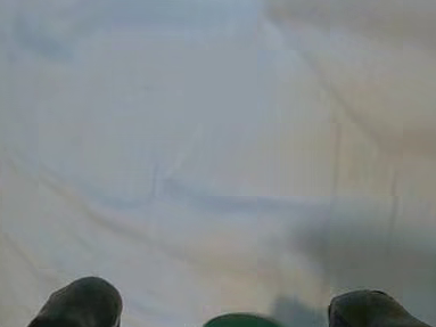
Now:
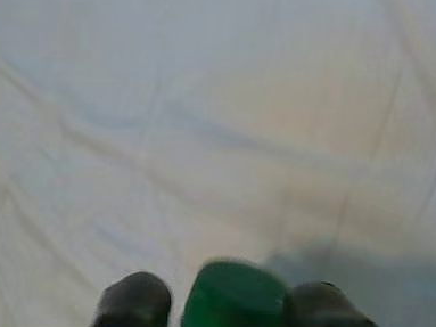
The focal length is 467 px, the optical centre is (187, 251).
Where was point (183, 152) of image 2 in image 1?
[182, 219]
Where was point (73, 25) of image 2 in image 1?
[79, 128]
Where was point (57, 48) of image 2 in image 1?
[71, 149]
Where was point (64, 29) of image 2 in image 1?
[73, 132]
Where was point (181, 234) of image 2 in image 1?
[196, 294]
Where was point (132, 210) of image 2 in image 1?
[154, 279]
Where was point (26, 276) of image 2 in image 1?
out of view
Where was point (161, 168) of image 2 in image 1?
[168, 237]
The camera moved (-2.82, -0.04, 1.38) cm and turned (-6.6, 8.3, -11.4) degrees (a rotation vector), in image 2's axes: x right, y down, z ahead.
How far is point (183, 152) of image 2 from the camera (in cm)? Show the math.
In image 1: (182, 219)
Lens distortion: small
Without the rotation = (182, 219) rotated by (6.6, -8.3, 11.4) degrees = (126, 157)
Disparity in x = 126 - 183 = -57 px
Pixels from centre = 126 - 187 = -61 px
Depth = (focal length × move right - pixels from centre × move ahead) / disparity = (467 × (-2.82) - (-61) × 1.38) / (-57) = (-1316.94 - (-84.18)) / (-57) = -1232.76 / (-57) = 21.6 cm
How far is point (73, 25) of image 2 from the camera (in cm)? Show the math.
In image 1: (79, 128)
Lens distortion: small
Without the rotation = (79, 128) rotated by (6.6, -8.3, 11.4) degrees = (34, 34)
Disparity in x = 34 - 73 = -39 px
Pixels from centre = 34 - 187 = -153 px
Depth = (focal length × move right - pixels from centre × move ahead) / disparity = (467 × (-2.82) - (-153) × 1.38) / (-39) = (-1316.94 - (-211.14)) / (-39) = -1105.8 / (-39) = 28.4 cm
